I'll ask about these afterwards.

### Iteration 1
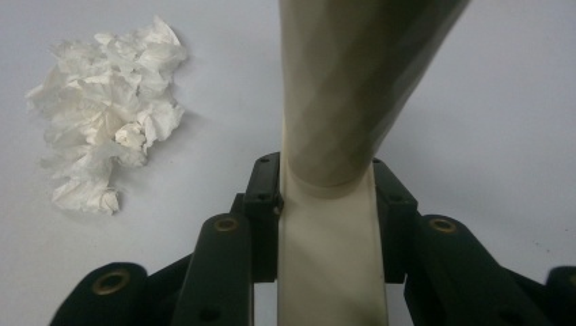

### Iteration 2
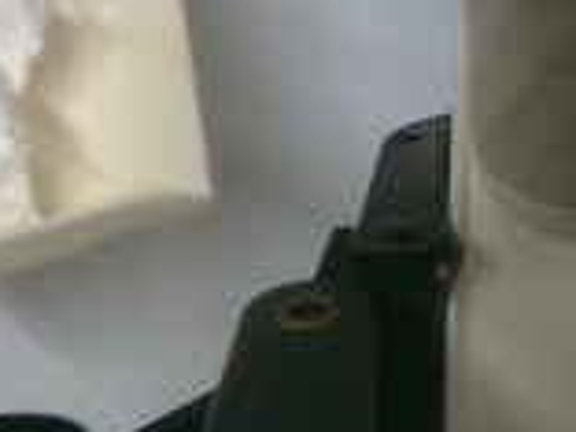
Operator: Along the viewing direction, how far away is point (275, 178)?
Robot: 237 mm
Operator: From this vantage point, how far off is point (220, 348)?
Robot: 220 mm
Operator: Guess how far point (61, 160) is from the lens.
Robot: 189 mm
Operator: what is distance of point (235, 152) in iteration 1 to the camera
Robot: 188 mm
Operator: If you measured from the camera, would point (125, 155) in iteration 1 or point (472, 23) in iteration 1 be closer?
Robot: point (125, 155) in iteration 1
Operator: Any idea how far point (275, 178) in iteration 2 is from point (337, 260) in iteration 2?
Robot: 151 mm
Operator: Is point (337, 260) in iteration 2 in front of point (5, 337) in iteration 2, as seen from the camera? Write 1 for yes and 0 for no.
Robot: 1
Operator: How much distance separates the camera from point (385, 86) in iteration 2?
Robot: 241 mm
